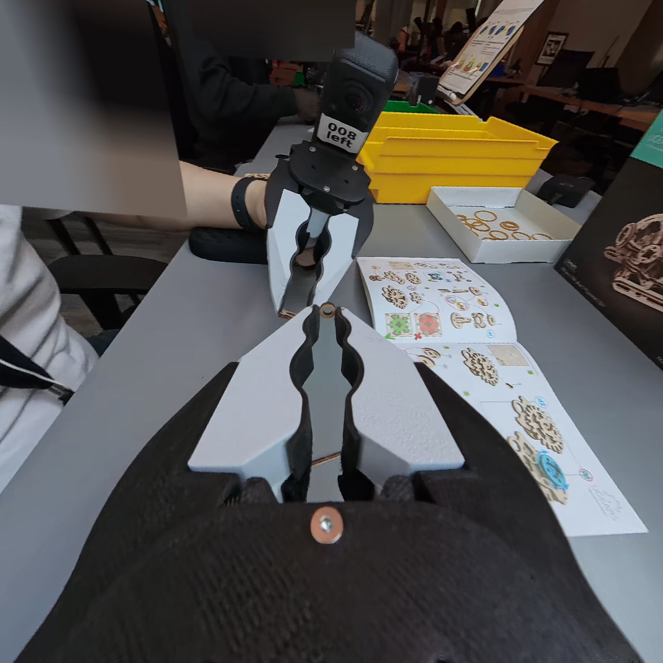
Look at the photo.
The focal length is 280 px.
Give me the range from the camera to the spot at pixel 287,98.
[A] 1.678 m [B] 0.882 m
[B] 0.882 m
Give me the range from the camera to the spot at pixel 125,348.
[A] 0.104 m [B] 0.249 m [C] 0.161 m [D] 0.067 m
[B] 0.249 m
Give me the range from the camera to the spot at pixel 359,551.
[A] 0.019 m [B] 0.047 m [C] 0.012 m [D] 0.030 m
[B] 0.047 m
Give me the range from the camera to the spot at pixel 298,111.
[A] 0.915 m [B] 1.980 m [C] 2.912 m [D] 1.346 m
[A] 0.915 m
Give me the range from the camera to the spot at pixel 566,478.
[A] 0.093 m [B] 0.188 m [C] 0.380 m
[B] 0.188 m
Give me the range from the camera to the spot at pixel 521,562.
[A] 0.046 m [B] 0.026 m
[A] 0.046 m
